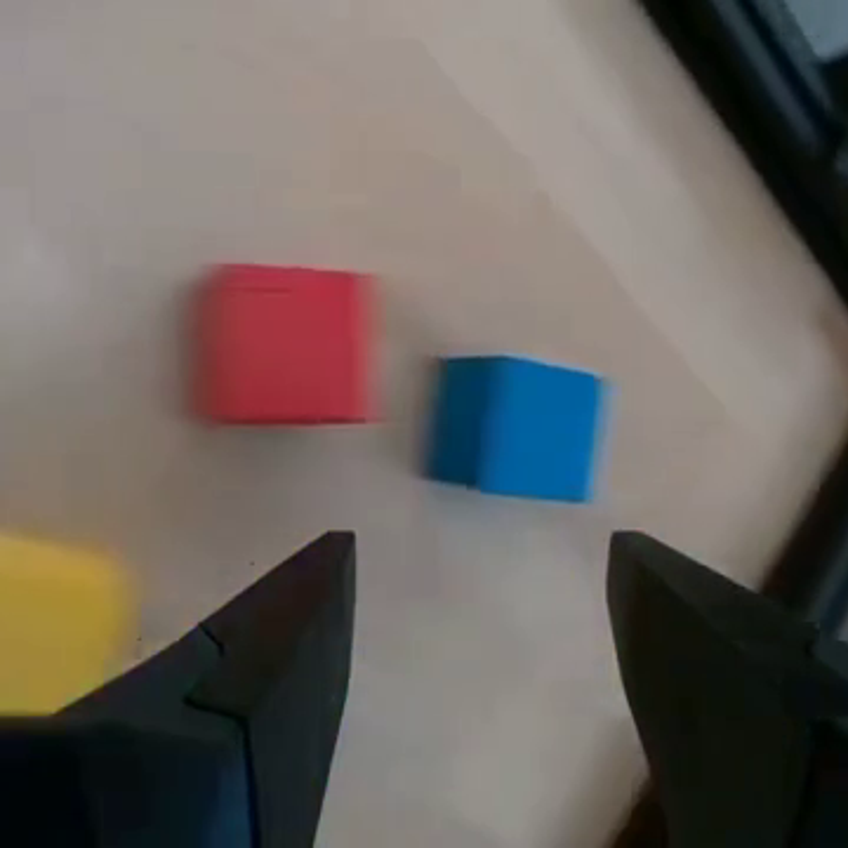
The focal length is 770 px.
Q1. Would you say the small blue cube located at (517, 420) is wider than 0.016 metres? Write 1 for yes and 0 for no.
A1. 1

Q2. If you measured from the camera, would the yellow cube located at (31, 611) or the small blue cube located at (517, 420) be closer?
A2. yellow cube

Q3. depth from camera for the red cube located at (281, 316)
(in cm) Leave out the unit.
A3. 14.6

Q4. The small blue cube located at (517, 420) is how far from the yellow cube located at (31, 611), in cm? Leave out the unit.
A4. 10.2

